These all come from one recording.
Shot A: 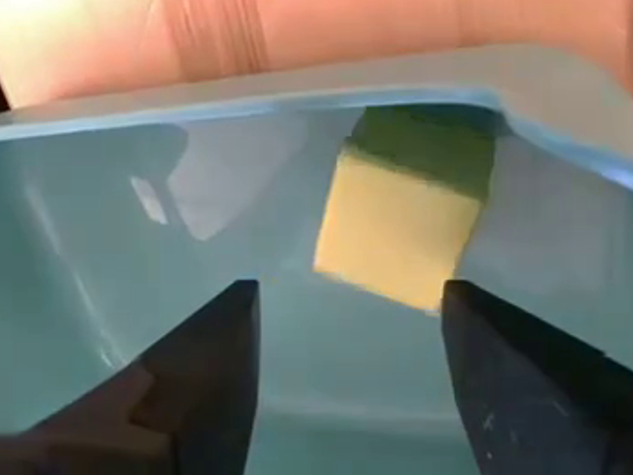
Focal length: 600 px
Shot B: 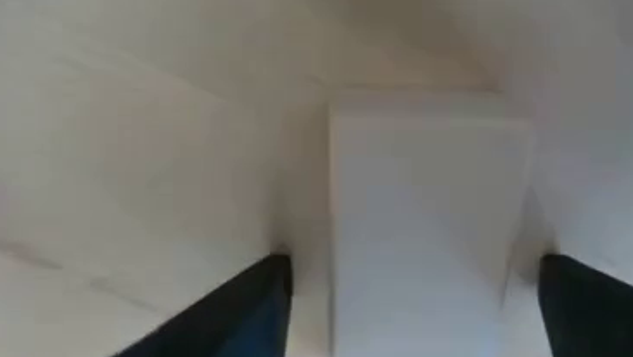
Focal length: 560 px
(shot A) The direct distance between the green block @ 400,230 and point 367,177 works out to 13 mm.
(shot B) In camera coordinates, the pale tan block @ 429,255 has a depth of 96 mm.
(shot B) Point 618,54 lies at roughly 84 mm from the camera.
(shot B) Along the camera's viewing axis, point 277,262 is 100 mm out.
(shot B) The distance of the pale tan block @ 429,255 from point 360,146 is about 24 mm.
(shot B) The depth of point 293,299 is 107 mm.
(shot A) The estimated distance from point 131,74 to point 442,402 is 135 mm.
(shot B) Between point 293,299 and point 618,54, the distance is 70 mm.
